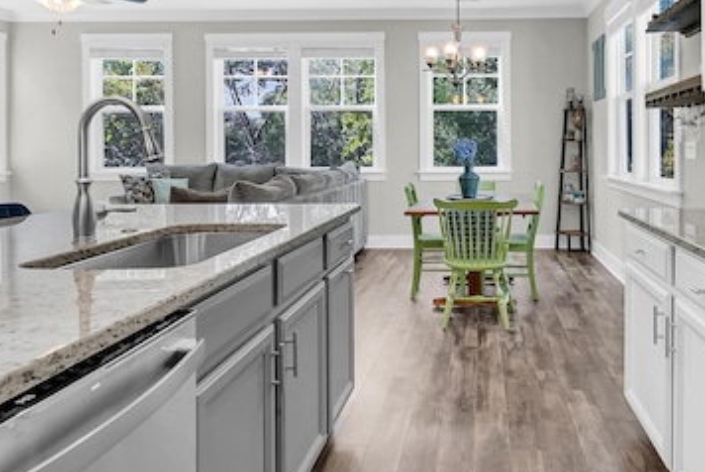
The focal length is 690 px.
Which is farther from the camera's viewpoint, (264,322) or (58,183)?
(58,183)

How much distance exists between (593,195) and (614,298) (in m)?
2.45

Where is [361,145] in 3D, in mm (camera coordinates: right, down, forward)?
(118, -1040, 7979)

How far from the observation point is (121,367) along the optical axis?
1.08m

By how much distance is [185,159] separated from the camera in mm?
8351

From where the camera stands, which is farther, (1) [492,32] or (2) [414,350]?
(1) [492,32]

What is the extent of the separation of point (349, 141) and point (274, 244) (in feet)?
20.5

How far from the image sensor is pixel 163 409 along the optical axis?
1223 mm

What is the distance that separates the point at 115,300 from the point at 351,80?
6.96 meters

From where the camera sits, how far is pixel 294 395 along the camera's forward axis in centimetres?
210

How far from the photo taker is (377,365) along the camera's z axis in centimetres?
362

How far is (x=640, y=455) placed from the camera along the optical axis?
246cm

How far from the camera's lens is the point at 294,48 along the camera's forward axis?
794cm

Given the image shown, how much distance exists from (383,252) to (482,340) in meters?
3.58

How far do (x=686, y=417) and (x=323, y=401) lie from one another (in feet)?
3.87

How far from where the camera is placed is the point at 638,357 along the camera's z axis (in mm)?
2524

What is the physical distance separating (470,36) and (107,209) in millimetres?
5774

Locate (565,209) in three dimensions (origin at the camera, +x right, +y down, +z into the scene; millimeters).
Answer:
(2367, -293, 7473)

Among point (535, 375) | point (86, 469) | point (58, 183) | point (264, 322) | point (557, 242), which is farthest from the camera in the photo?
point (58, 183)

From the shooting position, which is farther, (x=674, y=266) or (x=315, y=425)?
(x=315, y=425)

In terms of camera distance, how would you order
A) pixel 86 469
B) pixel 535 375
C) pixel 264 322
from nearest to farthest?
pixel 86 469
pixel 264 322
pixel 535 375

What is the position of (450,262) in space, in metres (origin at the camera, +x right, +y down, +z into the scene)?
(0.62, 0.16, 4.35)

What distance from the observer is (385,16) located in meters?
7.67
